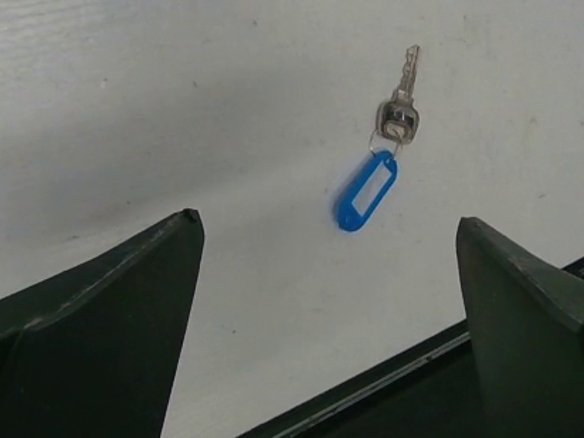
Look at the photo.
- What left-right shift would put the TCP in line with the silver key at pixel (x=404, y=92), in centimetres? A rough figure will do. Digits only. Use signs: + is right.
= 3
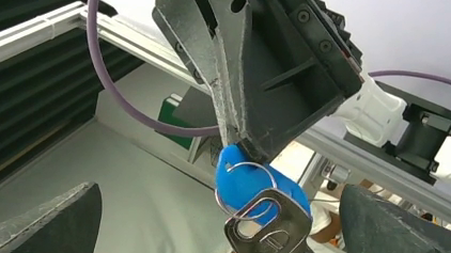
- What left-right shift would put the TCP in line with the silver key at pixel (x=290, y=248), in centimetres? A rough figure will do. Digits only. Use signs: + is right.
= 2
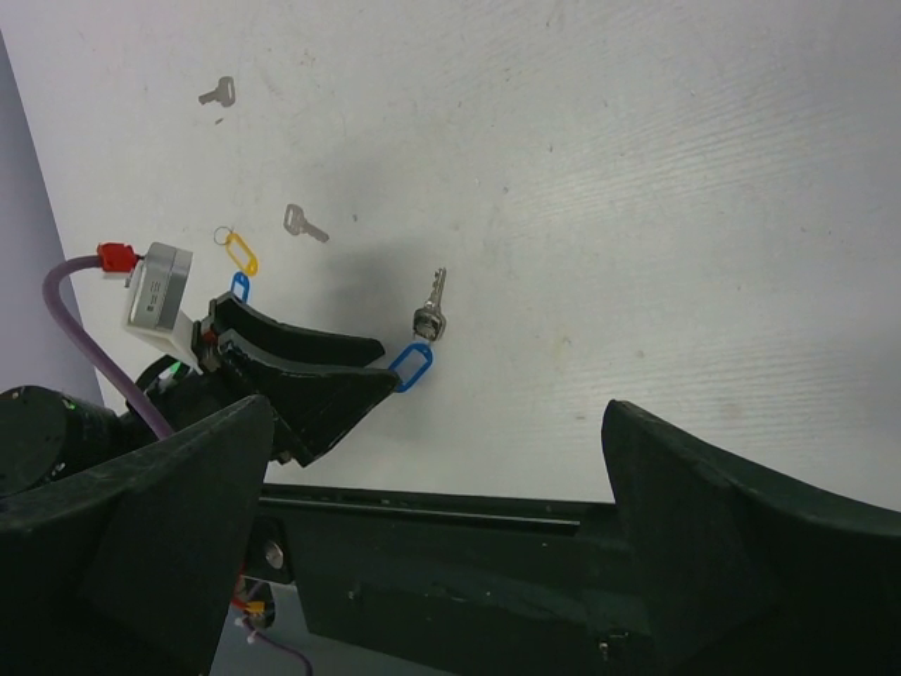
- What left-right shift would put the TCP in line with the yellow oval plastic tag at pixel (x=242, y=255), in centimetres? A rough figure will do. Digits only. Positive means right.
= -19
